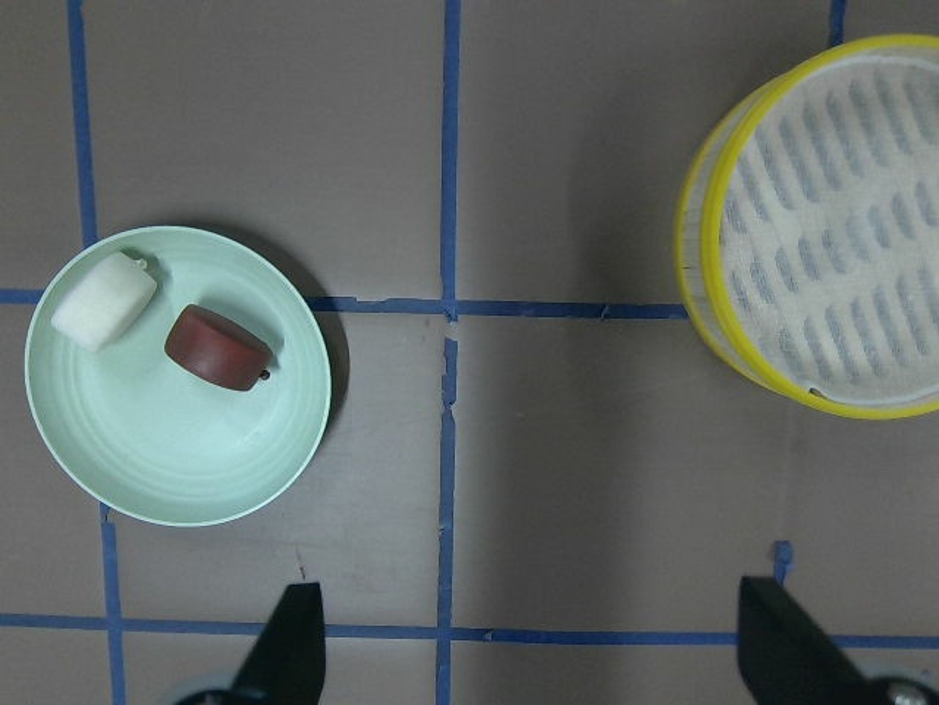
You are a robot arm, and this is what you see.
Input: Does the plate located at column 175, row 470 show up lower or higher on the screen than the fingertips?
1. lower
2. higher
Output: 2.
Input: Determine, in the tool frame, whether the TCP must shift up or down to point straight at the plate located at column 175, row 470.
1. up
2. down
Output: 2.
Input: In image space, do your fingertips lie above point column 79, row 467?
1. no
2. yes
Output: 1.
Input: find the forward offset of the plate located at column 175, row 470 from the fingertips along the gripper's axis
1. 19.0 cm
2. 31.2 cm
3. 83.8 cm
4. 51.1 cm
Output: 2.
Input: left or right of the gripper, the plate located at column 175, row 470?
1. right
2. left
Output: 2.
